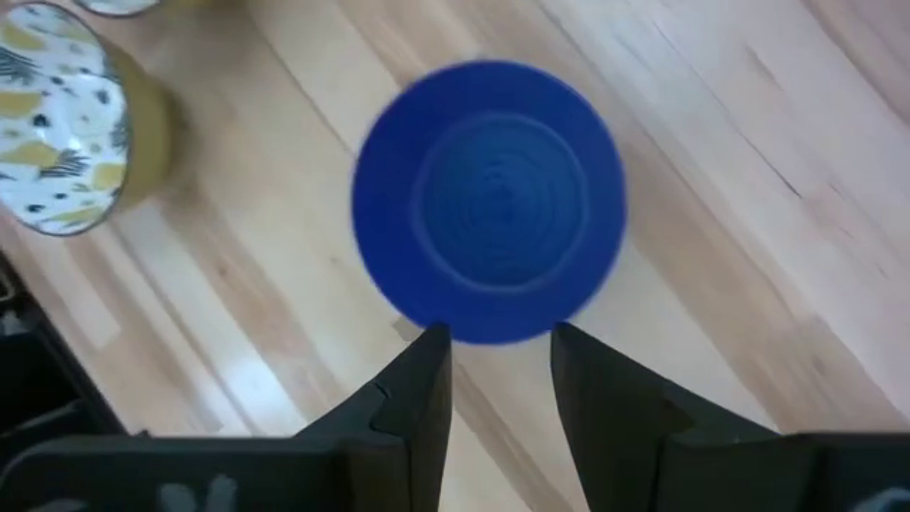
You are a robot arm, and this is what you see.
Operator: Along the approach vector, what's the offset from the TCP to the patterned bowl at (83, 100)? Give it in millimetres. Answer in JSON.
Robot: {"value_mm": 201}
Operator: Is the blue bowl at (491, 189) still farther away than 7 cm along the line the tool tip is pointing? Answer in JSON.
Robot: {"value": true}
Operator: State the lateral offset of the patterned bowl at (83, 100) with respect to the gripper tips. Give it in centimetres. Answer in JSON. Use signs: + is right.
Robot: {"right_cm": -24.1}
